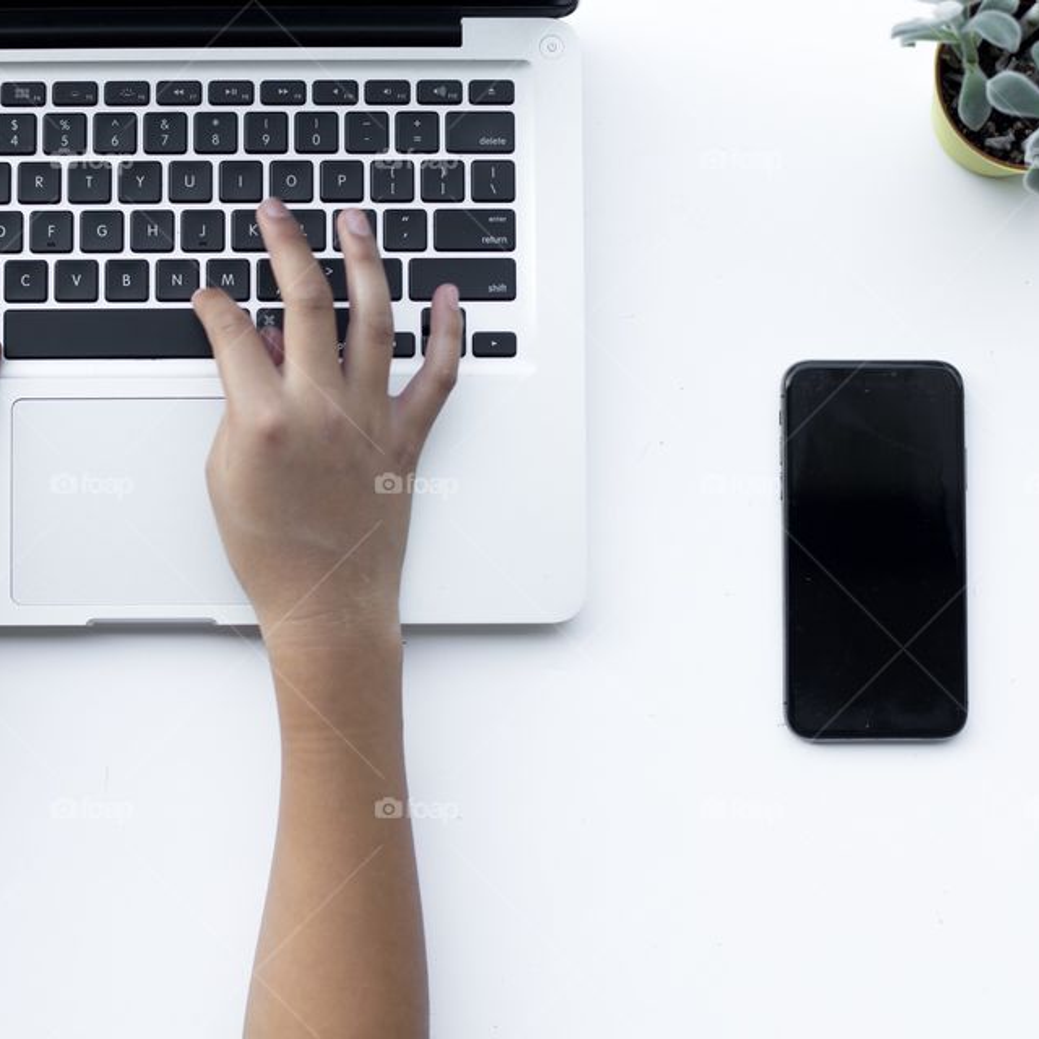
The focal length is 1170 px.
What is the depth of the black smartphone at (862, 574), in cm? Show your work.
Edge pixels: (871, 362), (876, 742)
True size parallel to the image plane ≈ 20.0 cm
Size in pixels = √((876 − 871)² + (742 − 362)²) = 380 px
Distance = focal length × true size / size in pixels = 1170 × 20.0 / 380 = 61.6 cm
